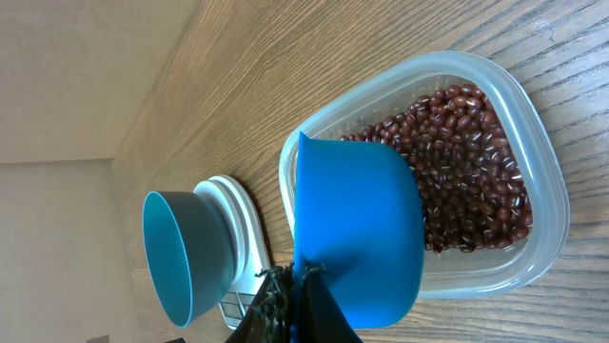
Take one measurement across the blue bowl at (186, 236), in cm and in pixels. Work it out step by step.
Physical size ≈ 14.1 cm
Edge pixels: (179, 192), (199, 315)
Size in the image = √((199 - 179)² + (315 - 192)²) = 125 px
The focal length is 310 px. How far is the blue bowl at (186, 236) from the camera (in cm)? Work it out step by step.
Distance = focal length × physical size / size in the image = 310 × 14.1 / 125 = 35.0 cm
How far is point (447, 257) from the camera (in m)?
0.180
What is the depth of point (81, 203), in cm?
101.1
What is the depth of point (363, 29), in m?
0.247
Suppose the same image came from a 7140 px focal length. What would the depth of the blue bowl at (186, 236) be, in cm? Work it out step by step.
Distance = focal length × physical size / size in the image = 7140 × 14.1 / 125 = 805.4 cm
